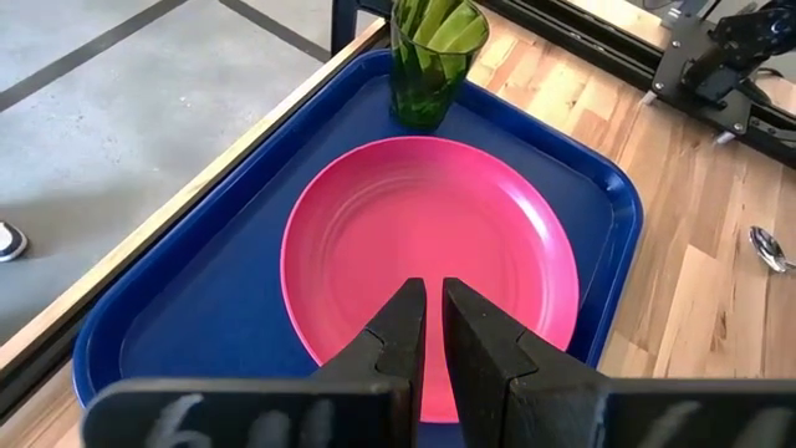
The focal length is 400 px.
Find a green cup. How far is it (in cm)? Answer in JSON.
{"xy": [440, 26], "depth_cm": 40.7}
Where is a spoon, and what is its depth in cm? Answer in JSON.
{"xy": [766, 247], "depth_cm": 44.1}
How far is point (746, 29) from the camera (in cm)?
45.3
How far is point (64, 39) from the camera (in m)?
1.512
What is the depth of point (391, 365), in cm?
6.1
